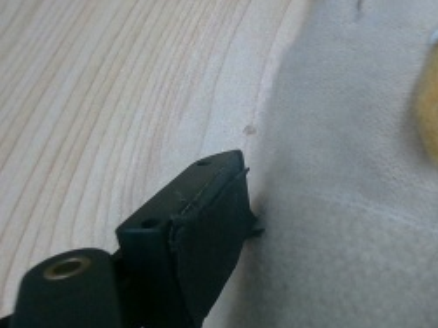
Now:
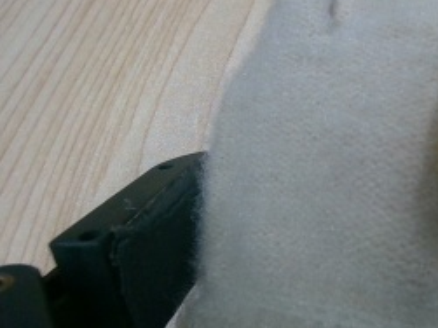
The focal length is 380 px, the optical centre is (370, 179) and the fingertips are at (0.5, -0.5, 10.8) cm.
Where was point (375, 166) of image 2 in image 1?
[378, 110]
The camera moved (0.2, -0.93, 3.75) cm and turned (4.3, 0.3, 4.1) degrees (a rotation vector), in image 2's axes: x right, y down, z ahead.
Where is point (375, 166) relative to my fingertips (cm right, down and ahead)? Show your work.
Match in image 1: (378, 110)
Lens distortion: small
Without the rotation = (378, 110) rotated by (-4.3, -0.3, -4.1) degrees = (372, 139)
Parallax in y = 139 − 166 = -27 px
Pixels from centre = 139 − 179 = -40 px
Depth = (focal length × move down − pixels from centre × move ahead) ÷ parallax = (380 × (-0.93) − (-40) × 3.75) ÷ (-27) = (-353.4 − (-150)) ÷ (-27) = -203.4 ÷ (-27) = 7.5 cm
Right of the camera = (x − centre x) × depth ÷ focal length = (375 − 370) × 7.5 ÷ 380 = 0.1 cm
Down from the camera = (y − centre y) × depth ÷ focal length = (166 − 179) × 7.5 ÷ 380 = -0.3 cm
From the fingertips = (right, down, depth) − fingertips = (0.1, -0.3, 7.5) − (0.5, -0.5, 10.8) = (-0.4, 0.2, -3.3) cm
Between the fingers? maybe
